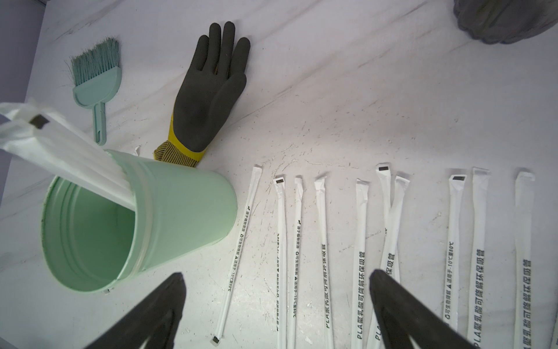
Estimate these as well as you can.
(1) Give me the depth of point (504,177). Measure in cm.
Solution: That's 21.0 cm.
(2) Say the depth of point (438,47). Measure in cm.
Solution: I'd estimate 24.1 cm.
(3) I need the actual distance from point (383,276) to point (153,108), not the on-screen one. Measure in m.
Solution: Just about 0.403 m.
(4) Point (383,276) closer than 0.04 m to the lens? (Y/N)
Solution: N
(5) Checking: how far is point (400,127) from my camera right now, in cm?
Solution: I'd estimate 24.2 cm.
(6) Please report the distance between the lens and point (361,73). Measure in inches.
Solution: Around 10.3 in.
